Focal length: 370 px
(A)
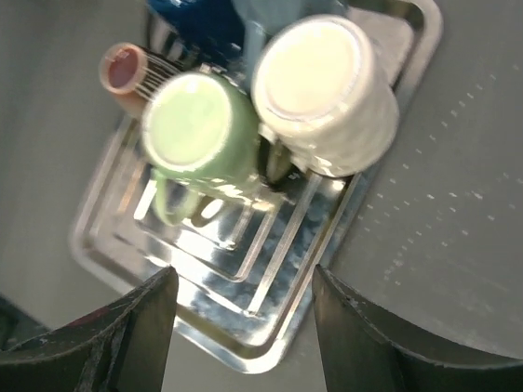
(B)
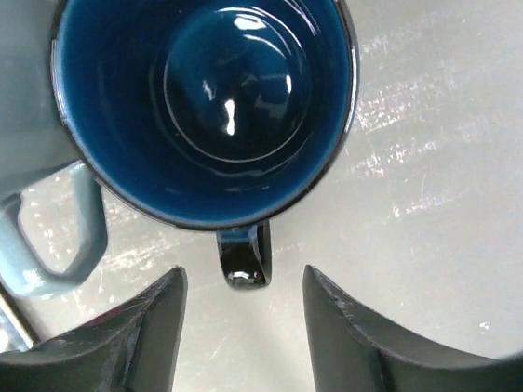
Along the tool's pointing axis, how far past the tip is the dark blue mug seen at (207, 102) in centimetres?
~7.8 centimeters
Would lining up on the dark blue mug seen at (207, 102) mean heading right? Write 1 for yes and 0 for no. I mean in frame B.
0
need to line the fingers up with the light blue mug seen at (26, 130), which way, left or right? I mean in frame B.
left
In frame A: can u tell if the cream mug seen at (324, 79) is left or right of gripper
right
